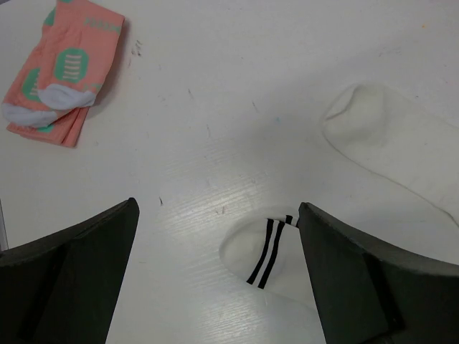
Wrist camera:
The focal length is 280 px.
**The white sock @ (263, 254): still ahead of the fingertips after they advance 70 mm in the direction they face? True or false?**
False

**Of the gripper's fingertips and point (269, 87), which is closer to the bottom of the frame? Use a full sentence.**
The gripper's fingertips are closer to the bottom edge than point (269, 87).

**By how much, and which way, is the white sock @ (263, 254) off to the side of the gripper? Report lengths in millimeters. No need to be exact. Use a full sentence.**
Lining my fingers up with the white sock @ (263, 254) takes a sideways move of 45 mm right.

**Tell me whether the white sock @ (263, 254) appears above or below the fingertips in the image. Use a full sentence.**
In the image, the white sock @ (263, 254) is below the fingertips.

